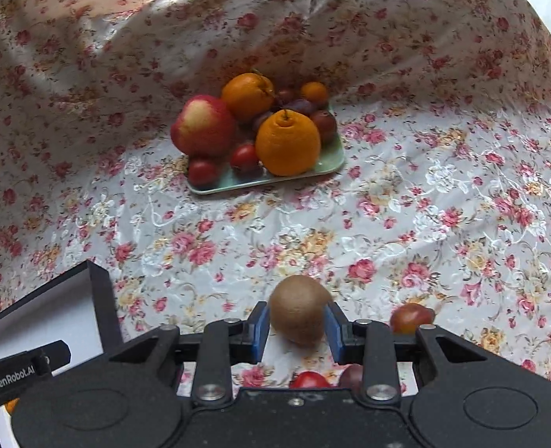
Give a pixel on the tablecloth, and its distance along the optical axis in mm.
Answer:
(447, 214), 269 mm

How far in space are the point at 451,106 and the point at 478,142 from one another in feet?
0.243

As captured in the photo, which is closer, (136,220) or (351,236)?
(351,236)

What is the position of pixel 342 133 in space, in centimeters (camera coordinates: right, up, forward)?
(8.1, 11.3, 34.2)

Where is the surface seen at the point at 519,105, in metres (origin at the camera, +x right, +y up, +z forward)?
(0.394, 0.204, 0.325)

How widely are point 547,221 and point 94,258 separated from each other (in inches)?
22.07

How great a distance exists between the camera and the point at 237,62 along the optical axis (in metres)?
0.330

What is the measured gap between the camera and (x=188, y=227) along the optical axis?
310 mm

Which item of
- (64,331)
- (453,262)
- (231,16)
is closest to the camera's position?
(453,262)

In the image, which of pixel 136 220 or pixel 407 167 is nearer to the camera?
pixel 407 167

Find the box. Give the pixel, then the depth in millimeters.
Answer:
(102, 293), 257 millimeters

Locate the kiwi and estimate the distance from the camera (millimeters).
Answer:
(298, 308), 213 millimeters

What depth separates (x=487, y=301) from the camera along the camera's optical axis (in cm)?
22.0

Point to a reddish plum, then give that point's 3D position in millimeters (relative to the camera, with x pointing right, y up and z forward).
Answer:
(411, 317), at (108, -74, 207)

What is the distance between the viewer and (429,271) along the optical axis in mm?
245

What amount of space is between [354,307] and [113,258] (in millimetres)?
272

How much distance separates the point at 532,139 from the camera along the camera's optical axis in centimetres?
29.9

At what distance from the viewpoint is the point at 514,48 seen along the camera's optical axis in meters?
0.268

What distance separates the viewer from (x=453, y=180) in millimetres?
288

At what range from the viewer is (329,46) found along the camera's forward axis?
31.2 cm

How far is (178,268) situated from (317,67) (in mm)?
294
